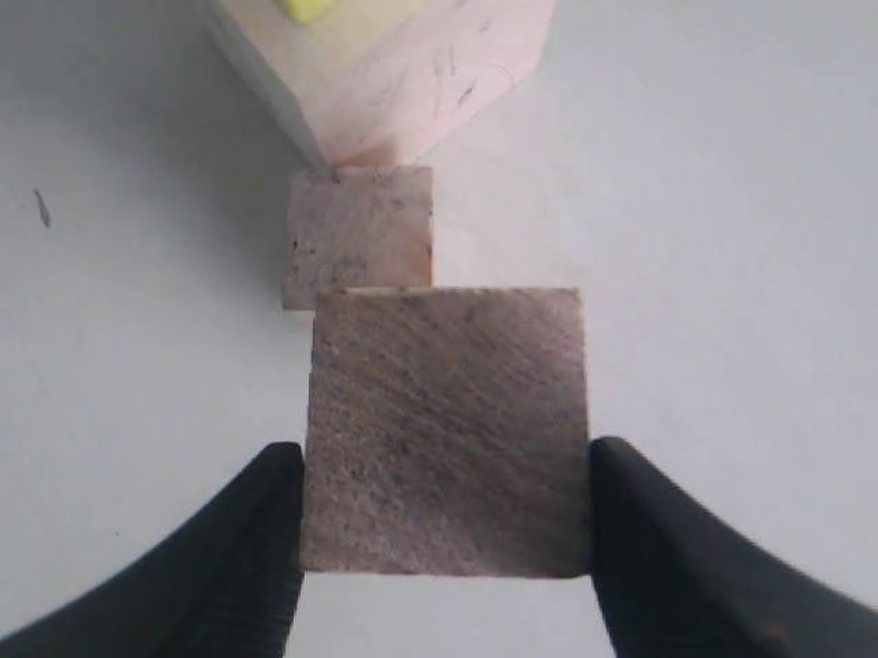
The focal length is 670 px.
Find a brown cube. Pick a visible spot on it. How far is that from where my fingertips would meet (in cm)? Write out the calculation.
Where the fingertips would meet: at (445, 492), depth ≈ 12.0 cm
Brown cube: at (446, 451), depth ≈ 10.6 cm
Ahead = object depth - fingertip depth = 10.6 - 12.0 = -1.4 cm
Right of the fingertips ≈ 0.0 cm
Down from the fingertips ≈ -1.0 cm
Distance = √(ahead² + right² + down²) = √((-1.4)² + 0.0² + (-1.0)²) = 1.7 cm
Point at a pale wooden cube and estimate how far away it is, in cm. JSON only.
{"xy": [366, 82], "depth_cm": 15.3}
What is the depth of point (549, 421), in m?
0.11
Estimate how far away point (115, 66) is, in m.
0.23
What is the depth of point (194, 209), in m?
0.22
